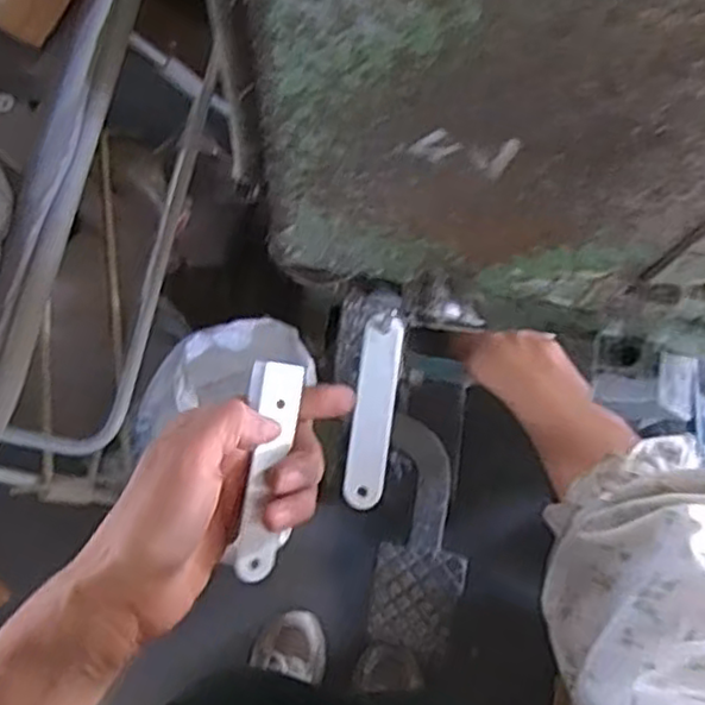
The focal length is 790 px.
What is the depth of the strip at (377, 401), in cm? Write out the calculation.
Opposite edges: (387, 313), (359, 510)
Actual span ~ 9.3 cm
Span in pixels = sqrt((387 - 359)**2 + (510 - 313)**2) = 199 px
Distance from the camera = focal length * actual span / span in pixels = 790 * 9.3 / 199 = 36.9 cm
